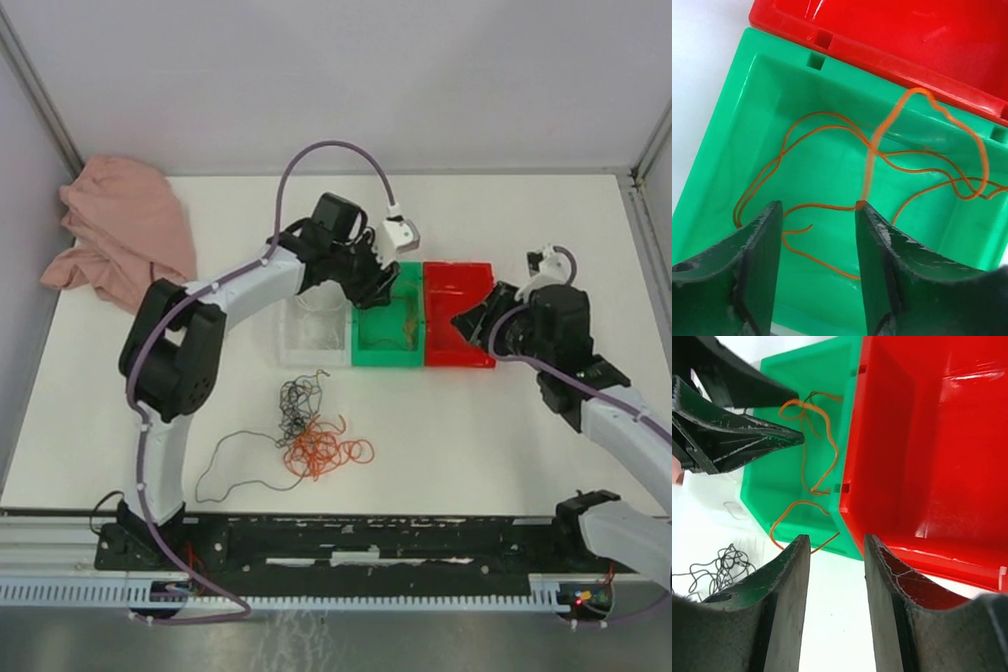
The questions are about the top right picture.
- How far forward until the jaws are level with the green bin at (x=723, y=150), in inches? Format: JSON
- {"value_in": 0.5}
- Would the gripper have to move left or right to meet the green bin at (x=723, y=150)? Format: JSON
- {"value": "left"}
